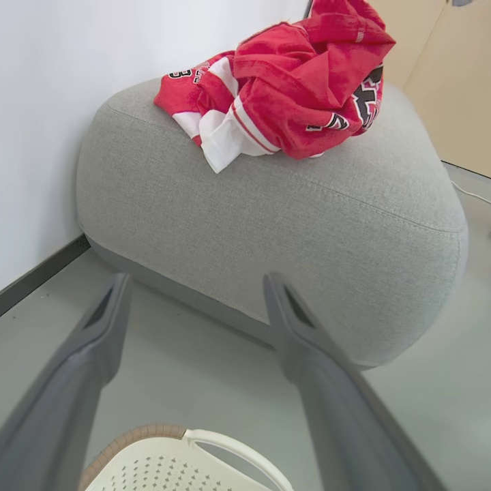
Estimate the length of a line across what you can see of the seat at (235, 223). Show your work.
Actual size: about 54.0 cm
Edge pixels: (77, 219), (467, 229)
Apparent size = sqrt((467 - 77)^2 + (229 - 219)^2) = 390 px
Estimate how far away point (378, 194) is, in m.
0.383
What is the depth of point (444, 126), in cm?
162.8
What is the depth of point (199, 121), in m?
0.410
